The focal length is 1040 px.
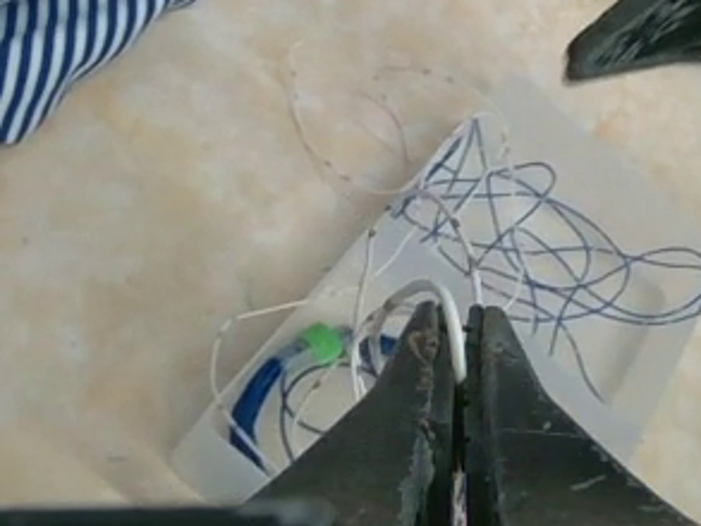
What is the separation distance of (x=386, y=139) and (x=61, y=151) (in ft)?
0.603

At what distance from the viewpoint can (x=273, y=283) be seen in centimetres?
53.5

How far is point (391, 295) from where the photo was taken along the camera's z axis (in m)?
0.552

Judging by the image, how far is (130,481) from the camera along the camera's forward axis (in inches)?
18.29

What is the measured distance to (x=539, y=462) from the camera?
0.088 m

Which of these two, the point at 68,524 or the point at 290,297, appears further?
the point at 290,297

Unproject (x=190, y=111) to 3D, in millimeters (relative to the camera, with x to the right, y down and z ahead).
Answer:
(-84, -82, 562)

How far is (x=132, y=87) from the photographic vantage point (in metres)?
0.555

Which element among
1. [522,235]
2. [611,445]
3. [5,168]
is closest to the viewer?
[5,168]

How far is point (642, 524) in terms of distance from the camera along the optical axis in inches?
2.88

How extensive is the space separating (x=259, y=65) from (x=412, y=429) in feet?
1.697

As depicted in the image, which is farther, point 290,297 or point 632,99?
point 632,99

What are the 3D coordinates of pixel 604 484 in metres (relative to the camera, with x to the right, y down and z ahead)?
(0.020, 0.018, 0.083)

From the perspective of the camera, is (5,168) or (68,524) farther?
(5,168)

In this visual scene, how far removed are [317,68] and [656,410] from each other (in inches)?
11.12

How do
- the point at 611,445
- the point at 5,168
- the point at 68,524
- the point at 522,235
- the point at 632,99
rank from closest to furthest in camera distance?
the point at 68,524 → the point at 5,168 → the point at 611,445 → the point at 522,235 → the point at 632,99

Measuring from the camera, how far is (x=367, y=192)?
583 millimetres

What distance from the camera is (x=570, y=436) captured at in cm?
9.5

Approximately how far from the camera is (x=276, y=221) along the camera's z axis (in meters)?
0.553

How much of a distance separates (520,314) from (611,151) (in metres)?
0.149

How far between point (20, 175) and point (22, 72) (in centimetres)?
4.9

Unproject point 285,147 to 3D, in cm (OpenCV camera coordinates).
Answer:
(-3.4, -6.5, 57.6)

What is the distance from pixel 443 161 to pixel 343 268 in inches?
3.98
